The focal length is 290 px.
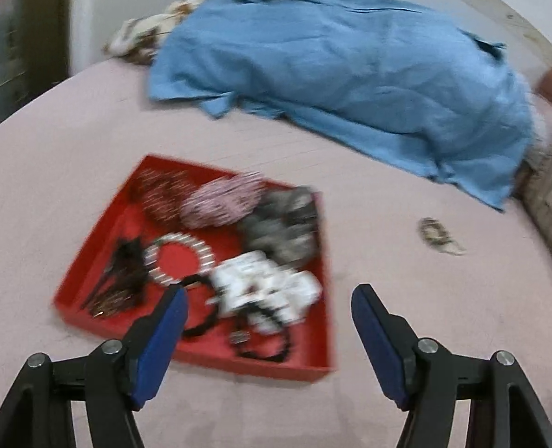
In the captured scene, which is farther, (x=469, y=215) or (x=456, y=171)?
(x=456, y=171)

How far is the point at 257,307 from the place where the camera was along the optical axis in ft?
0.746

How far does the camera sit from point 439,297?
33.5cm

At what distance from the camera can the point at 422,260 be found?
38.1 cm

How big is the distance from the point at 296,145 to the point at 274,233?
0.294 m

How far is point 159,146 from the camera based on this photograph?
0.412 meters

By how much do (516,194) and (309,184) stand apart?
0.789m

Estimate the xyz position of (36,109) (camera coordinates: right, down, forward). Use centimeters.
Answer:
(-51.8, -24.2, 41.7)

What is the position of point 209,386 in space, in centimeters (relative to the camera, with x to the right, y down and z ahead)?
(-5.3, 13.1, 19.9)

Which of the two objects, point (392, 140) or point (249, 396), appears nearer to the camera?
point (249, 396)

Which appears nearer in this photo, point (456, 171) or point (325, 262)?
point (325, 262)

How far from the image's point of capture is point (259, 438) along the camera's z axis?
17.8cm

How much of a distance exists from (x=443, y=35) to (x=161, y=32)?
0.736 meters

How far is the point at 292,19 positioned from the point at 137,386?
0.766 meters

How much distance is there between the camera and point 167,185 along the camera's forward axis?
30.9 centimetres

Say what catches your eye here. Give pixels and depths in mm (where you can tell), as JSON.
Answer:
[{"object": "crumpled blue cloth", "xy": [343, 88], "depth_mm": 547}, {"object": "shallow red square tray", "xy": [311, 369], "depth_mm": 198}, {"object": "white-beaded ring bracelet", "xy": [179, 257]}]

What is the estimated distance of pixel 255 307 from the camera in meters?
0.228

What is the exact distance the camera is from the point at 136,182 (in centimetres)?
30.2
